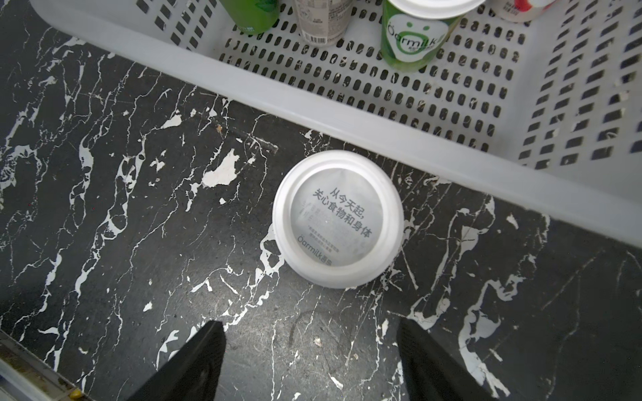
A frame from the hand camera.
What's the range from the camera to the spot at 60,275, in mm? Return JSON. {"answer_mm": 217}
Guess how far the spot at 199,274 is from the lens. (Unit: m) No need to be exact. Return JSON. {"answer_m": 0.20}
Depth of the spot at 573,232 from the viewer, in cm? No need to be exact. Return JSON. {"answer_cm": 17}
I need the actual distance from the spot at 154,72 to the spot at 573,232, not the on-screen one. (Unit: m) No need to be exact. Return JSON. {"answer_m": 0.40}
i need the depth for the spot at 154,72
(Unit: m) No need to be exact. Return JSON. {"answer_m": 0.24}
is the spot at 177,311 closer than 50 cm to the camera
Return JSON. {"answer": true}
